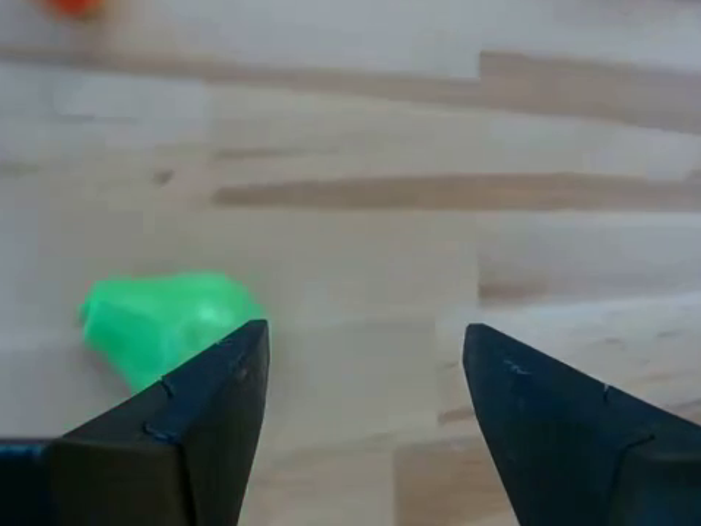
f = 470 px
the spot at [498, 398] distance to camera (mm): 90
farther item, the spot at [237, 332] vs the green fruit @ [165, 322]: green fruit @ [165, 322]
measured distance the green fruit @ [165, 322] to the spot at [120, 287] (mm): 19
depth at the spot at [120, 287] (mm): 148
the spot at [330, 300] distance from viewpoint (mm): 182
